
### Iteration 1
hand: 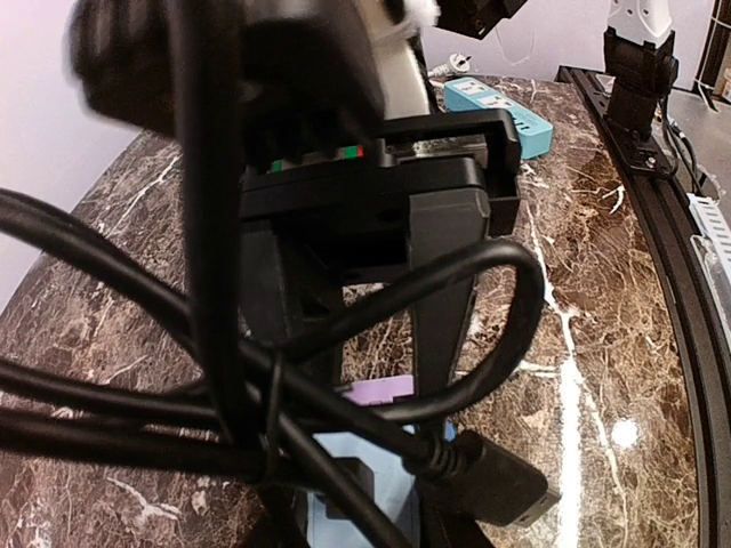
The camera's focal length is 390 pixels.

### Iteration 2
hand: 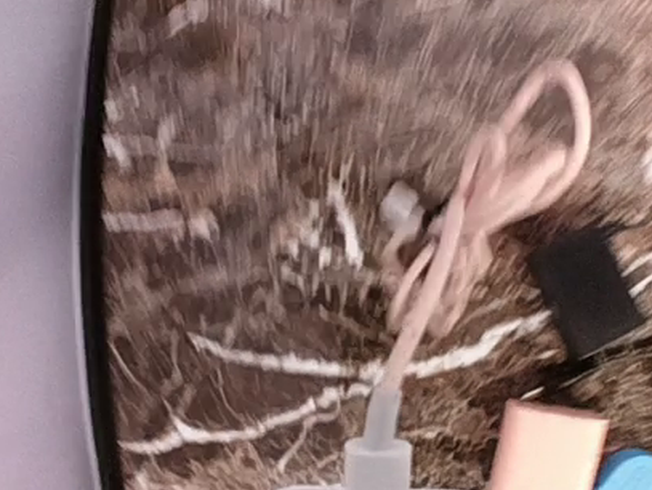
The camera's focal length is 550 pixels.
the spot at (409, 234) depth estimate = 24.5 cm
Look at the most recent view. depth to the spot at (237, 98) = 27.4 cm
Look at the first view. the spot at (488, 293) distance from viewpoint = 28.7 cm
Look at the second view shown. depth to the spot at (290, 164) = 26.2 cm
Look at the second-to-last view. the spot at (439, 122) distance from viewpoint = 10.4 cm
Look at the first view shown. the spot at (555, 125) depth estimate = 42.6 cm
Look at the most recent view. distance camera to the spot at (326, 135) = 26.1 cm
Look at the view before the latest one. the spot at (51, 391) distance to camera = 3.7 cm
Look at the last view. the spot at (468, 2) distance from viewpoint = 25.5 cm
